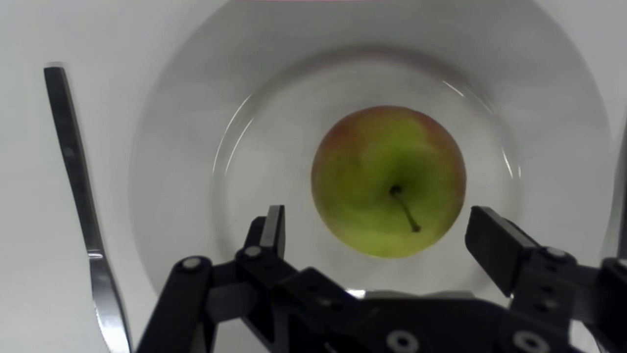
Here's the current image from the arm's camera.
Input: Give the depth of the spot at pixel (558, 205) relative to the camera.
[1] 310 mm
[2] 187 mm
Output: [2] 187 mm
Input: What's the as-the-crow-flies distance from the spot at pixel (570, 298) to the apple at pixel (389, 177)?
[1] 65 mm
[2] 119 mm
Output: [1] 65 mm
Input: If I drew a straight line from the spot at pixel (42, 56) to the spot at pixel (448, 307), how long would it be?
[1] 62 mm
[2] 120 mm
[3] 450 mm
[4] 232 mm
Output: [4] 232 mm
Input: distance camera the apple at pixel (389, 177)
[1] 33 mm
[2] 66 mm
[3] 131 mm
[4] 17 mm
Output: [3] 131 mm
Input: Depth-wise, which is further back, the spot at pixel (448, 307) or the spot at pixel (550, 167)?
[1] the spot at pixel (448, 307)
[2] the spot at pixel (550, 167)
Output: [2] the spot at pixel (550, 167)
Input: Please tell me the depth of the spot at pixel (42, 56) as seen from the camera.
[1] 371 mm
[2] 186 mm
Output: [2] 186 mm
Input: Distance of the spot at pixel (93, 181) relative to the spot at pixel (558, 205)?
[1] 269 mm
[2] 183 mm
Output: [1] 269 mm
